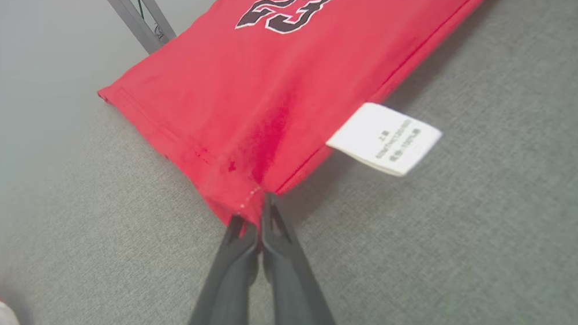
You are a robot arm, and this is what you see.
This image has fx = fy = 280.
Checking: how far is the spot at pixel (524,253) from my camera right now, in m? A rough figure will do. roughly 0.13 metres
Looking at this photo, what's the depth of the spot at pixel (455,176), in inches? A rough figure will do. roughly 6 inches
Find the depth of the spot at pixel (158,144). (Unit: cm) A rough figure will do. roughly 19 centimetres
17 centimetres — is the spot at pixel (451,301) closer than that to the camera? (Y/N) Y
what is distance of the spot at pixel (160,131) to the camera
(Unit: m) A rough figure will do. roughly 0.20 metres
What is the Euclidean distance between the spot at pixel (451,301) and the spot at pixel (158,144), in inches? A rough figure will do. roughly 7 inches
